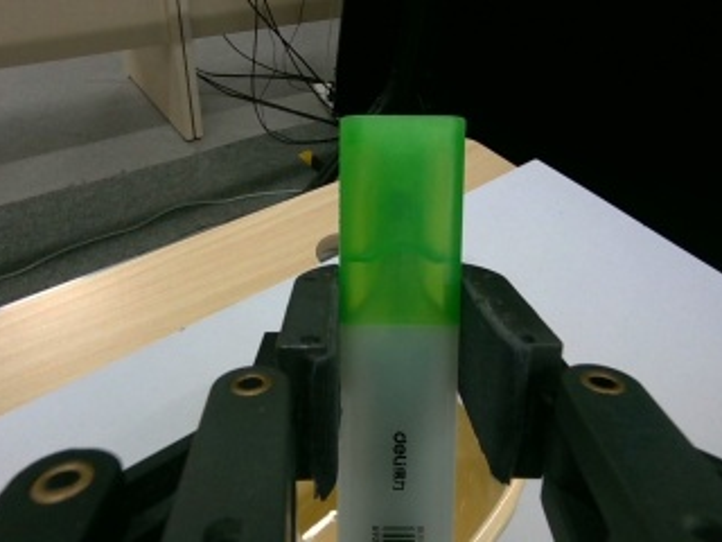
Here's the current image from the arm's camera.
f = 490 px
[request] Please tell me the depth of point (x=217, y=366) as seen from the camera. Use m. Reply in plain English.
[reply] The camera sees point (x=217, y=366) at a depth of 0.303 m.
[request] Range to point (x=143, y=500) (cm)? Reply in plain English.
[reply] Point (x=143, y=500) is at a depth of 6.3 cm.
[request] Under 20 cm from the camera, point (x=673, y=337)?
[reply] nope
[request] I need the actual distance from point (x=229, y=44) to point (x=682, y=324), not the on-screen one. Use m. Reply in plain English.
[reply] The distance of point (x=229, y=44) from point (x=682, y=324) is about 2.165 m.
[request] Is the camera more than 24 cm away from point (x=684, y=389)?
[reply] yep
